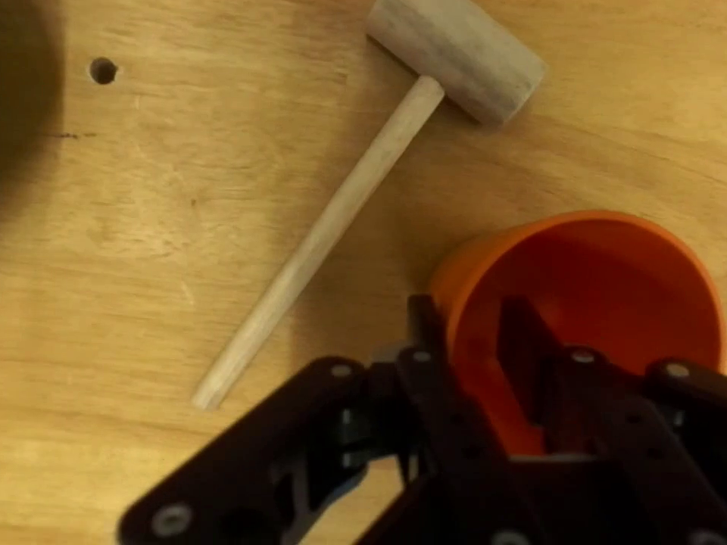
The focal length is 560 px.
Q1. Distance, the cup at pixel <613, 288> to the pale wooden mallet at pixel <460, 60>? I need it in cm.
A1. Best guess: 9.7 centimeters.

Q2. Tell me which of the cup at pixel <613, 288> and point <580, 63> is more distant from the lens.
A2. The more distant is point <580, 63>.

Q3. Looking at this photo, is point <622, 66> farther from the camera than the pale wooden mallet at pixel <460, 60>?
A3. Yes

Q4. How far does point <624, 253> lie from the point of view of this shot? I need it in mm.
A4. I'd say 179 millimeters.

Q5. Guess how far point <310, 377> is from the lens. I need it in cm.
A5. Looks like 11.7 centimeters.

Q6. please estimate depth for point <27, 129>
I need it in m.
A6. 0.216 meters, roughly.

